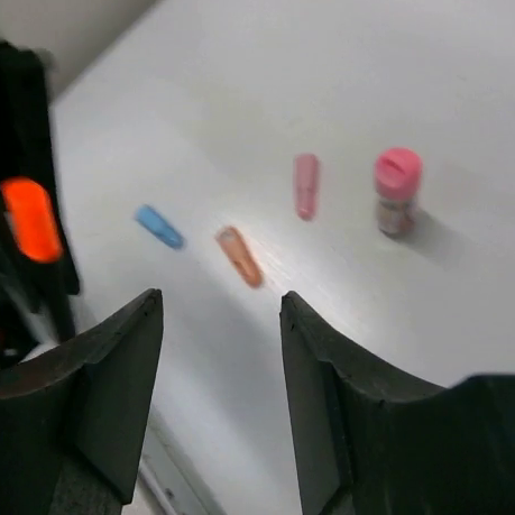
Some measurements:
### If the end effector travels 42 cm straight along where it's pointed, does it stop short of the orange highlighter seen at (x=233, y=246)?
1) Yes 2) No
2

### How much farther forward along the gripper's axis is the pink-capped cylinder seen at (x=398, y=166) than the fingertips?
1) 97 cm 2) 22 cm 3) 46 cm
2

### can u tell if the pink-capped cylinder seen at (x=398, y=166) is left or right of gripper
1) right 2) left
1

